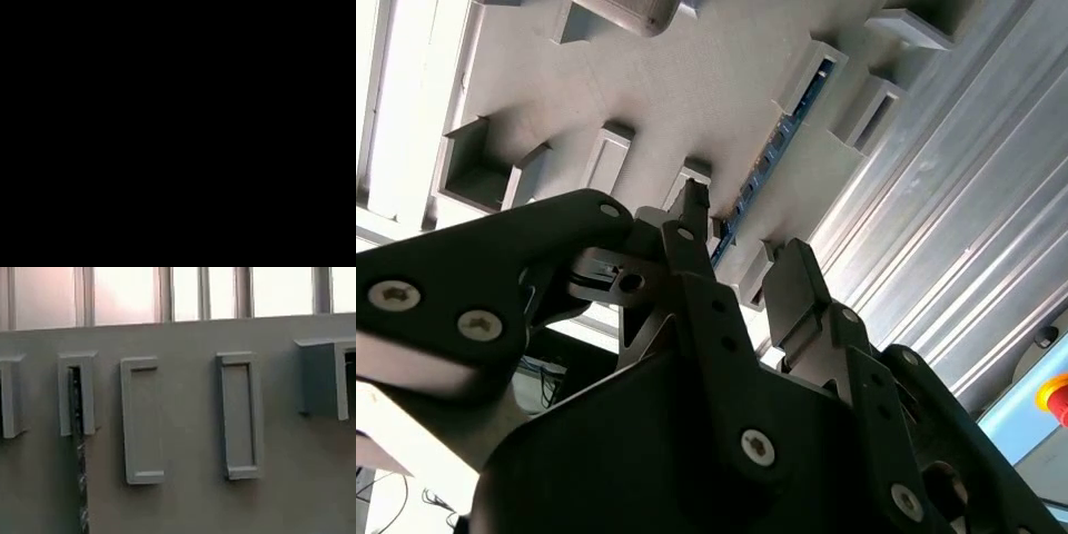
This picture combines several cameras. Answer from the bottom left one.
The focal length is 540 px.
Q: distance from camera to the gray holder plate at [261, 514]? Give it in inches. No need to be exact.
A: About 11 inches.
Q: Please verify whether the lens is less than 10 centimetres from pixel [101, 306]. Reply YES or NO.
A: NO.
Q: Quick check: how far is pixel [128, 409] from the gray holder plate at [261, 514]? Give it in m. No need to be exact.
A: About 0.08 metres.
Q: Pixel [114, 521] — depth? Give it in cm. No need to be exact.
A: About 27 centimetres.
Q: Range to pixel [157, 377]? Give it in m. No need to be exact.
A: About 0.26 metres.
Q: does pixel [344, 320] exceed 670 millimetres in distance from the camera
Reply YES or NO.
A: NO.
